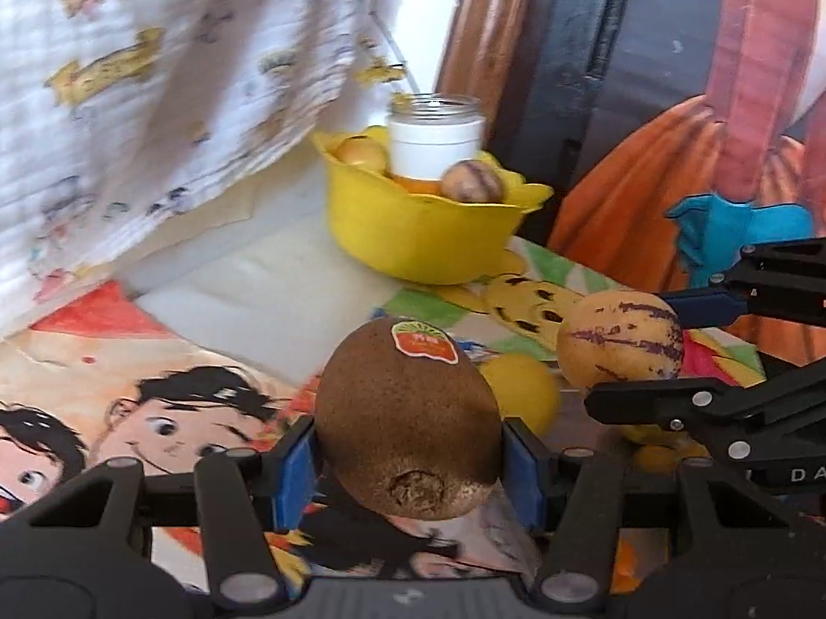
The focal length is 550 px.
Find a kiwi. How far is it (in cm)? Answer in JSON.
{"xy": [406, 418], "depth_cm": 12.8}
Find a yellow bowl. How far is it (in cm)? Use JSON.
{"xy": [419, 239], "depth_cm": 43.5}
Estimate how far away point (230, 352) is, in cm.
33.6
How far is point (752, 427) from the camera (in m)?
0.152
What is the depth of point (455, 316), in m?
0.453
